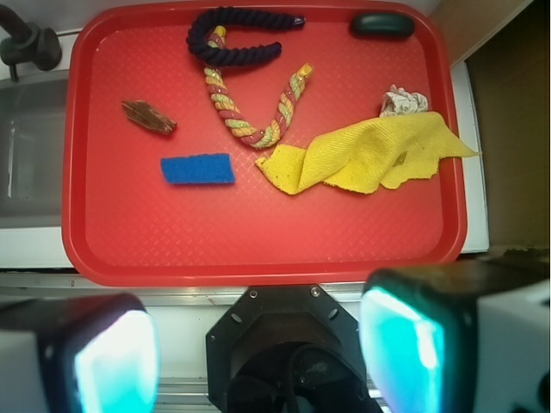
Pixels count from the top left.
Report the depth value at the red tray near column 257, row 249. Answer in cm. 28.6
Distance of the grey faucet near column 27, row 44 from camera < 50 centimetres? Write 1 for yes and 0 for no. 1
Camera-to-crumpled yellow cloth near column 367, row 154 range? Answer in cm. 28.1
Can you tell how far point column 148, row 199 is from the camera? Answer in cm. 28.9
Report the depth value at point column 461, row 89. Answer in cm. 30.5
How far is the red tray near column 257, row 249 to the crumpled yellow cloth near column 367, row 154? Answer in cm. 14.5
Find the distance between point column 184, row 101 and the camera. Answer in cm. 29.7
